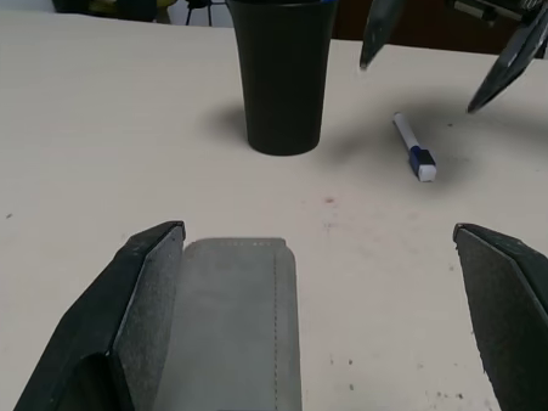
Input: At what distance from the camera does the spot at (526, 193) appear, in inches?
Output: About 12.8 inches from the camera.
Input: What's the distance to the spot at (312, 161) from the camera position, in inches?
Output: It's 14.7 inches away.
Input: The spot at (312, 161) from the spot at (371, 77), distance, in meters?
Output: Roughly 0.215 meters.
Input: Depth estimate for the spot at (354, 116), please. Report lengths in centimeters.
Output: I'd say 44.6 centimeters.
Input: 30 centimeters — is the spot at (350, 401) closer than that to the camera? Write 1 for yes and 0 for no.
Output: 1
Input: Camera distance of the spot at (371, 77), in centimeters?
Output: Roughly 53.9 centimeters from the viewpoint.
